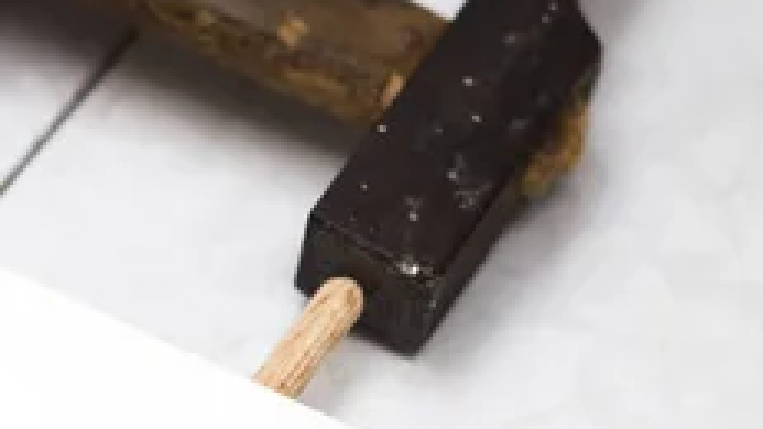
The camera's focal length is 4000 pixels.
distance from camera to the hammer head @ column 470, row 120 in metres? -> roughly 0.690 m
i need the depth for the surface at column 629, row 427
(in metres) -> roughly 0.695 m
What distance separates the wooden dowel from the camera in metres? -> roughly 0.672 m
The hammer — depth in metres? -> roughly 0.705 m
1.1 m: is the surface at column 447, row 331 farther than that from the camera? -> no
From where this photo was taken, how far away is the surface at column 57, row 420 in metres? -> roughly 0.642 m
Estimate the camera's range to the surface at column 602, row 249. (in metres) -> roughly 0.719 m
